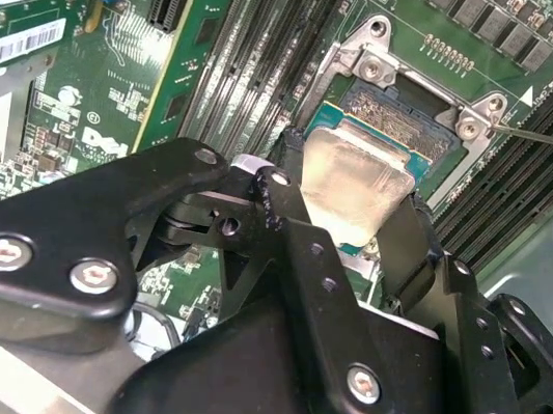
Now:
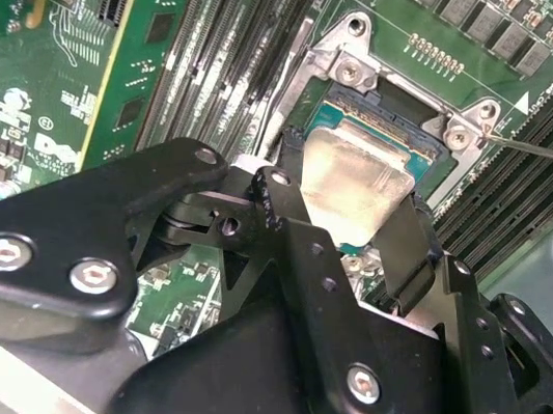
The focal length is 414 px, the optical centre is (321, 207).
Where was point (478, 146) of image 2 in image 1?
[487, 136]
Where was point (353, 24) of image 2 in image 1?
[374, 26]
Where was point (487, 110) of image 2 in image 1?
[494, 103]
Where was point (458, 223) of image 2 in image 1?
[467, 208]
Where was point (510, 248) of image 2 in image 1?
[516, 231]
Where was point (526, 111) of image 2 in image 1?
[530, 103]
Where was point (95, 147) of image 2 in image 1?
[147, 138]
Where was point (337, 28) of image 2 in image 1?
[360, 30]
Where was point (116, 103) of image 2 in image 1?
[166, 98]
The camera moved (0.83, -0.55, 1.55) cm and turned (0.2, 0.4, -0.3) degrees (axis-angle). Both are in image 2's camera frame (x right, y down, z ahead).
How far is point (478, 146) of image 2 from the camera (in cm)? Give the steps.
Match in image 1: (487, 136)
Lens distortion: small
Corrected for the turn = (487, 136) rotated by (-0.2, -0.4, 0.3) degrees = (484, 139)
Parallax in y = 139 − 146 = -7 px, too small to triangulate
Depth by eye ≈ 15.3 cm
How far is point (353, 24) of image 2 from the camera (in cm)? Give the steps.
Match in image 1: (374, 26)
Lens distortion: small
Corrected for the turn = (374, 26) rotated by (-0.2, -0.4, 0.3) degrees = (372, 28)
Parallax in x = 372 − 353 = 19 px
Pixels from centre = 372 − 321 = 51 px
Depth = (focal length × move right − pixels from centre × move ahead) / parallax = (414 × 0.83 − 51 × 1.55) / 19 = (343.62 − 79.05) / 19 = 264.57 / 19 = 13.9 cm
